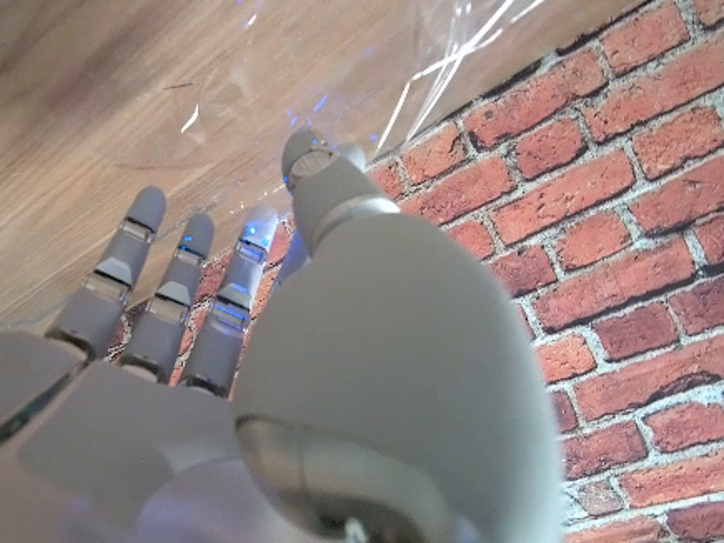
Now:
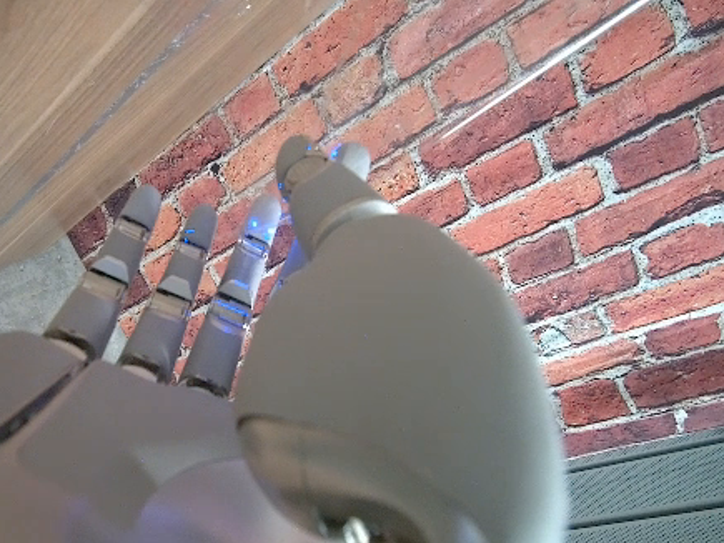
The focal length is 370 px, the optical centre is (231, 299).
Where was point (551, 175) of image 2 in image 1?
[543, 338]
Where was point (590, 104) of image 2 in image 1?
[568, 280]
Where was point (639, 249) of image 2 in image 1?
[642, 420]
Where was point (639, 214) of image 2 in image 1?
[634, 385]
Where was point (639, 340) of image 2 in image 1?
[661, 519]
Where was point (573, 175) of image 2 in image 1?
[564, 340]
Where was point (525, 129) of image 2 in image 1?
[513, 294]
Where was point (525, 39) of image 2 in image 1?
[504, 223]
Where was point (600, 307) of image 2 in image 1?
[612, 477]
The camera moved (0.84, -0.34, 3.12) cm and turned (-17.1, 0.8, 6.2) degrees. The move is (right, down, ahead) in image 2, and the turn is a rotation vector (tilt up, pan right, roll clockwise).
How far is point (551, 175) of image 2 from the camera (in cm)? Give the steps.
In image 1: (543, 338)
Lens distortion: small, but non-square pixels can throw off triangulation
Depth by eye ≈ 52.3 cm
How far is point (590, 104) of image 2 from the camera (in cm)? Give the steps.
In image 1: (568, 280)
Lens distortion: small, but non-square pixels can throw off triangulation
Depth by eye ≈ 48.4 cm
